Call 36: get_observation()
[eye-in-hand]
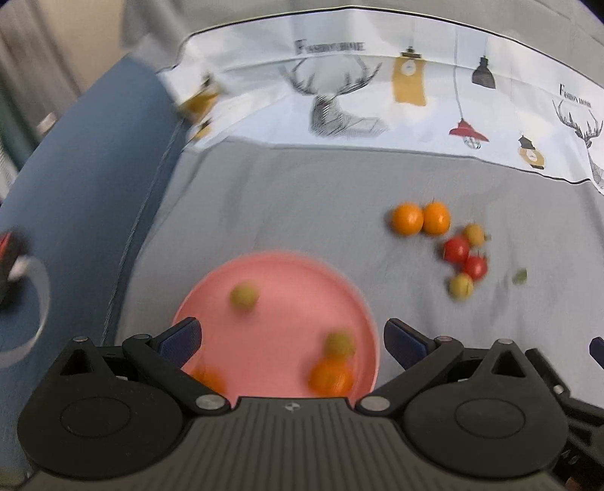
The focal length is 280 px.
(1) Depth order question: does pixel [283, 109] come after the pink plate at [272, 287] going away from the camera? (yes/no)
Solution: yes
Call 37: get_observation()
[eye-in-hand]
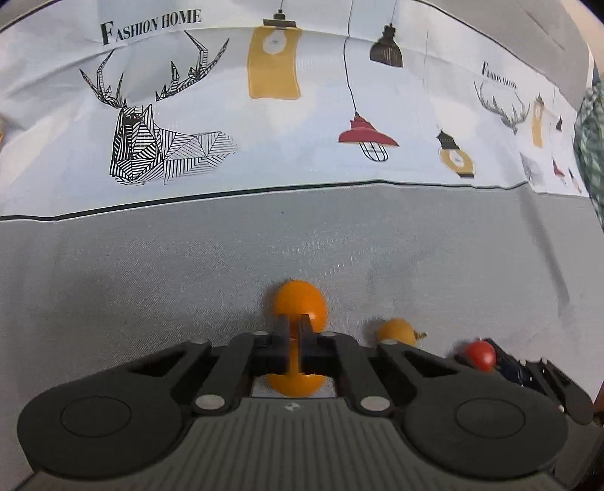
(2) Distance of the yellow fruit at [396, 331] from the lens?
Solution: Approximately 7.3 inches.
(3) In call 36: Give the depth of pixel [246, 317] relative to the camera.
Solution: About 10.7 inches.
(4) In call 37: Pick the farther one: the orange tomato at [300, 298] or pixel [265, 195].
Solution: Pixel [265, 195], I'd say.
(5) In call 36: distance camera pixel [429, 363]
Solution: It's roughly 3.0 inches from the lens.
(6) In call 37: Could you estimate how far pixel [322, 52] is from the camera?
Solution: Pixel [322, 52] sits about 11.4 inches away.
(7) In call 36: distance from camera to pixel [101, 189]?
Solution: About 10.1 inches from the camera.
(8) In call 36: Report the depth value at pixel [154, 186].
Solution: It's about 14.0 inches away.
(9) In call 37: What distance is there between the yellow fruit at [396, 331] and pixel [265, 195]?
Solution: approx 6.0 inches
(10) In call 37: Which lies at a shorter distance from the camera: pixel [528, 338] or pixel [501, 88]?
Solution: Pixel [528, 338] sits closer.
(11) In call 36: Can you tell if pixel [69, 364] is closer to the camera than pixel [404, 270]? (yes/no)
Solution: yes
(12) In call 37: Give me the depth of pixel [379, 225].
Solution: Its depth is about 9.7 inches.
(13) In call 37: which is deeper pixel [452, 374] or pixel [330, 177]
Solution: Probably pixel [330, 177].
